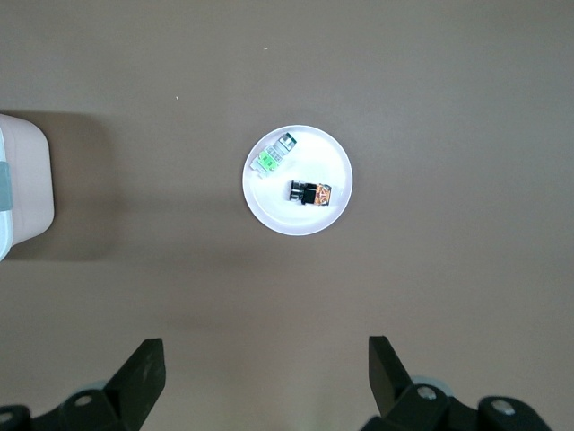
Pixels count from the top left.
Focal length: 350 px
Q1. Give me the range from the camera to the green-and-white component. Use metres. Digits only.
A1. 0.563

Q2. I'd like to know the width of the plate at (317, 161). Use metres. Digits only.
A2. 0.183

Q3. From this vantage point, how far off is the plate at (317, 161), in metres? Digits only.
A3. 0.589

